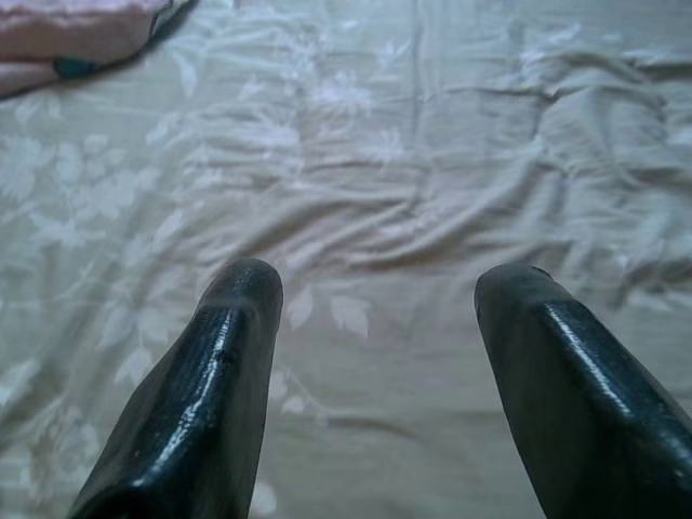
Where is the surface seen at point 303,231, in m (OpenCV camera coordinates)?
(-0.041, -0.027, 0.407)

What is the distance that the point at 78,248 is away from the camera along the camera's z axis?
0.398m

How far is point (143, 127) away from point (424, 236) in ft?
1.131

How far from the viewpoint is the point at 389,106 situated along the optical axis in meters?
0.516

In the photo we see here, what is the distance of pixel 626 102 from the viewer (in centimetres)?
51.2

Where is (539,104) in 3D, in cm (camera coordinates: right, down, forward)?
(23.1, -18.7, 51.3)

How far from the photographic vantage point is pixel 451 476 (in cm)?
28.9

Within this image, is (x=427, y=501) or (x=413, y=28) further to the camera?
(x=413, y=28)

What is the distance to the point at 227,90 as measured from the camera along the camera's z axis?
1.756 feet

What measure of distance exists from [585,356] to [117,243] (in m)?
0.421

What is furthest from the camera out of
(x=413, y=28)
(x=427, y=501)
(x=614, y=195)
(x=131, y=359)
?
(x=413, y=28)

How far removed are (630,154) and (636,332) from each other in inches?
8.68

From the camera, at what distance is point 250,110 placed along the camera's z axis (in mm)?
512

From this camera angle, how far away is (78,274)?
1.253ft

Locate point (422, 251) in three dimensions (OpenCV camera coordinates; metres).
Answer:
(0.069, -0.008, 0.394)

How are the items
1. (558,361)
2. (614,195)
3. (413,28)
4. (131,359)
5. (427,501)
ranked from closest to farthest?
(558,361)
(427,501)
(131,359)
(614,195)
(413,28)

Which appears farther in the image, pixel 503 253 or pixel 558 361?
pixel 503 253

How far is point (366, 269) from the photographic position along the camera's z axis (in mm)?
383

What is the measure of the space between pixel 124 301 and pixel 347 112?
316 millimetres

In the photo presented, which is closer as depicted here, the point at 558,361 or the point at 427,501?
the point at 558,361

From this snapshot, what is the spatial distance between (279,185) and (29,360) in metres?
0.259

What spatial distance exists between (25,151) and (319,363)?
406 millimetres

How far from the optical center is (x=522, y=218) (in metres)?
0.413
